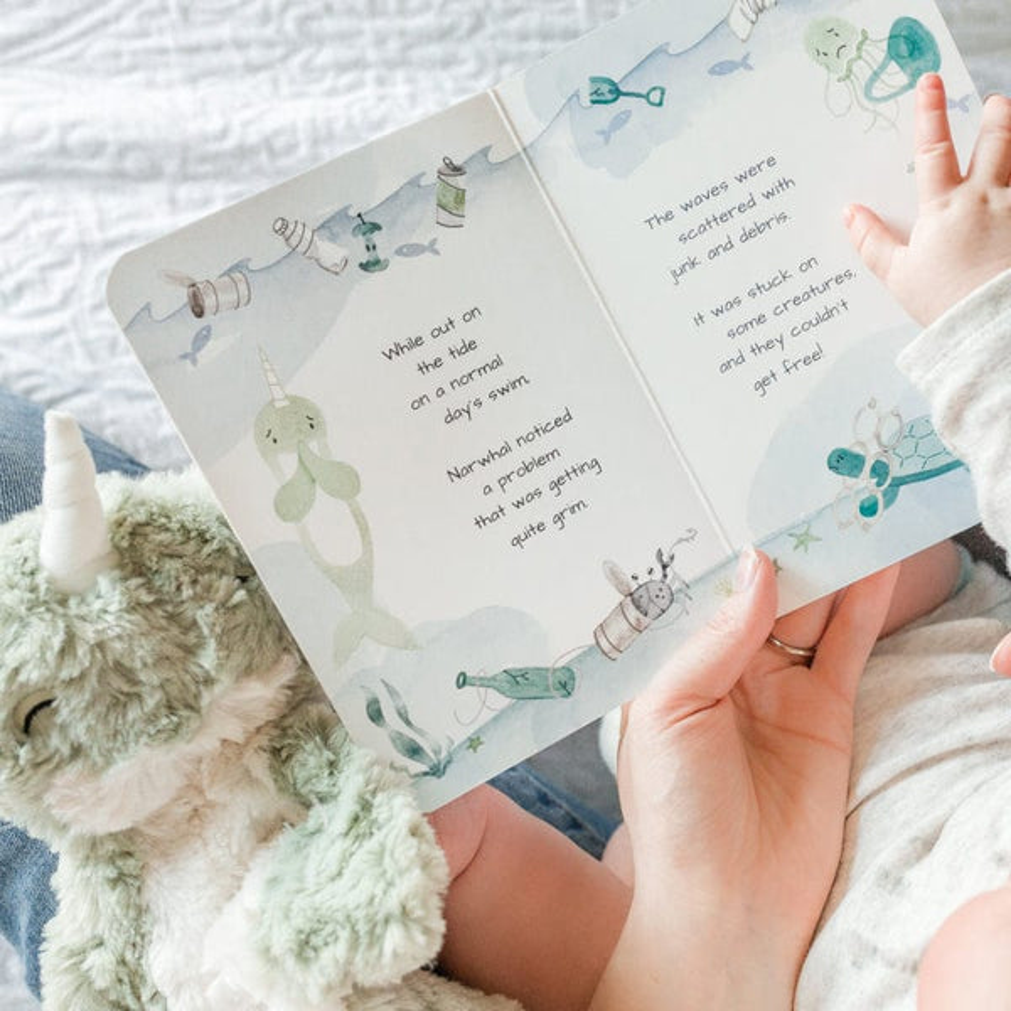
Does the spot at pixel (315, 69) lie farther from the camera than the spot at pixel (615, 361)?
Yes
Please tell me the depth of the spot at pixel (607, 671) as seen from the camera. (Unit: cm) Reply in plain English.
The spot at pixel (607, 671) sits about 55.3 cm away.
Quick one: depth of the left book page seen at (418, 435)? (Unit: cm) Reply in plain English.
The left book page seen at (418, 435) sits about 54.0 cm away.
